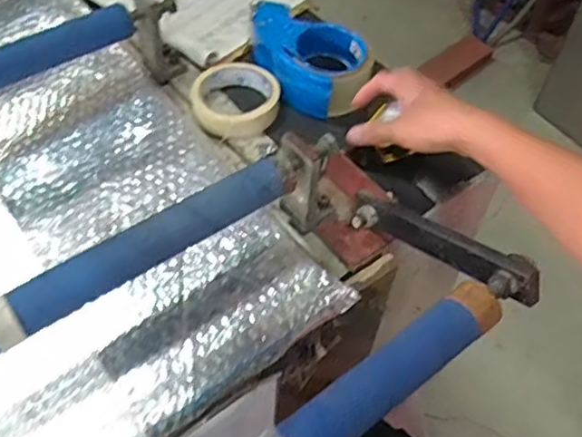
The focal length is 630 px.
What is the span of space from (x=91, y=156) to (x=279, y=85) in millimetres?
214

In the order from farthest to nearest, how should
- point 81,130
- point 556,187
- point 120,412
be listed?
point 81,130 → point 120,412 → point 556,187

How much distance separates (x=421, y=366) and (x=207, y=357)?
0.592 ft

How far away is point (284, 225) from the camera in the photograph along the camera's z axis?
1.940 feet

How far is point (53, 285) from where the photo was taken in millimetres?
442

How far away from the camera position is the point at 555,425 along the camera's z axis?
1263mm

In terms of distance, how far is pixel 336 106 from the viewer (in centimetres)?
68.8

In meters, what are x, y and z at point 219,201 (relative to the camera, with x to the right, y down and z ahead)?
(-0.055, -0.013, 0.487)

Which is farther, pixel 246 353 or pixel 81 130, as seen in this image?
pixel 81 130

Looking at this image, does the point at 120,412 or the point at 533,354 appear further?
the point at 533,354

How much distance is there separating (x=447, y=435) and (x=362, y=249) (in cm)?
77.2

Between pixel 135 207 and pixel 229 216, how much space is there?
14.0cm

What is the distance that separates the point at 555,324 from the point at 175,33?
984mm

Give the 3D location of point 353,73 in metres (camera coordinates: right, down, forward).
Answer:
(0.066, -0.153, 0.673)

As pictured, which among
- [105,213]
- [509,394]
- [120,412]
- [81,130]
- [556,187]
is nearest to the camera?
[556,187]

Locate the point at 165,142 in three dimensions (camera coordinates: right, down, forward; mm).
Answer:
(-128, -77, 644)

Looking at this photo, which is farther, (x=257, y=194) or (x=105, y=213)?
(x=105, y=213)

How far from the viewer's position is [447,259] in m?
0.513

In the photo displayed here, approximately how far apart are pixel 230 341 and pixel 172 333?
0.049m

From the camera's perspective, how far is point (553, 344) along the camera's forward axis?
130.2 centimetres

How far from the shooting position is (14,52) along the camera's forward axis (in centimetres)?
60.1

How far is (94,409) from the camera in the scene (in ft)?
1.531

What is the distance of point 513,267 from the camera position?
0.458m
